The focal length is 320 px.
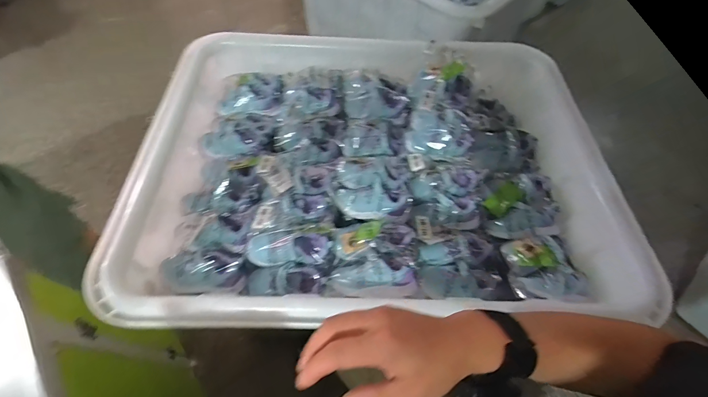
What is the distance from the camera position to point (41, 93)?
6.365ft

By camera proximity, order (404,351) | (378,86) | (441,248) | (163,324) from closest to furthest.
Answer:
(404,351), (163,324), (441,248), (378,86)

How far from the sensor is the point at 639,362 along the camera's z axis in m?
0.31

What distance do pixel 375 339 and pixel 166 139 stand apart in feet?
2.09

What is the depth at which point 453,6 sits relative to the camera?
43.52 inches

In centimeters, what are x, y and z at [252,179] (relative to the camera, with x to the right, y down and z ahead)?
(-23.2, -4.4, 74.3)

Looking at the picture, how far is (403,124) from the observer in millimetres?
833

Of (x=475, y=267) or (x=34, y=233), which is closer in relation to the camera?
(x=475, y=267)

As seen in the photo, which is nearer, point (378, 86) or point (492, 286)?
point (492, 286)

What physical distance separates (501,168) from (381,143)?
12.39 inches

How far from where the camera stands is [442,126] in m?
0.77

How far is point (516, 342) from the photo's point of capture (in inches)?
11.69

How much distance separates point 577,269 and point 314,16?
1.42 m

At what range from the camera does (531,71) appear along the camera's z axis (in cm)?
87.6

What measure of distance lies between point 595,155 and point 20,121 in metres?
2.62

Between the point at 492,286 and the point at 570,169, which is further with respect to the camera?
the point at 570,169

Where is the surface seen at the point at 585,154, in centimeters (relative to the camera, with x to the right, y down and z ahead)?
(49.1, -9.5, 68.9)

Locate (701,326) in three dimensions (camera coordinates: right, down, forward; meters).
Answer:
(1.155, 0.426, 1.077)

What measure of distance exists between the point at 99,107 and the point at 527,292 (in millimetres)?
2559

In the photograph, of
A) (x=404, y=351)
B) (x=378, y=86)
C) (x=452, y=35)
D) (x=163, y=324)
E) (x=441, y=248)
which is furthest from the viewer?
(x=452, y=35)

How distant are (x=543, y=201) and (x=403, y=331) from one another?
624 mm

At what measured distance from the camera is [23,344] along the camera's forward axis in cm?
43.5

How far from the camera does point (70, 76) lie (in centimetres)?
200.6
